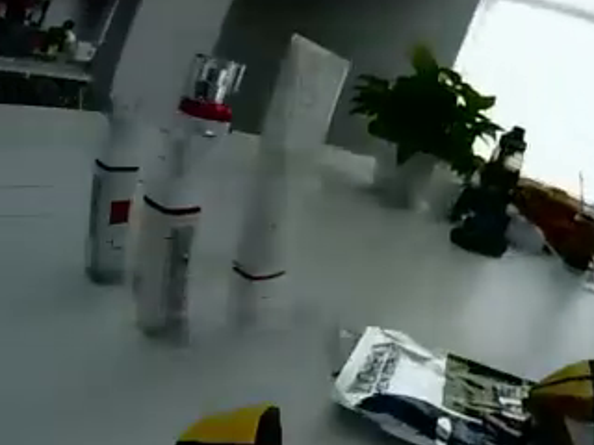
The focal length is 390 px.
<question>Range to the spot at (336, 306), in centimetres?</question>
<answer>The spot at (336, 306) sits about 32.9 centimetres away.</answer>
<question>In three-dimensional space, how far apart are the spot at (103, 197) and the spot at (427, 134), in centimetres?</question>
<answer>roughly 73.2 centimetres</answer>
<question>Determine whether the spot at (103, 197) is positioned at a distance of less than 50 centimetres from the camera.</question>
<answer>Yes</answer>
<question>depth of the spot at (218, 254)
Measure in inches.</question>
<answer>I'd say 14.4 inches.</answer>
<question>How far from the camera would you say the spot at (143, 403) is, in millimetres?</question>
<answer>Close to 176 millimetres.</answer>
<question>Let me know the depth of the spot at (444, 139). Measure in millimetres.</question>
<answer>820 millimetres.</answer>
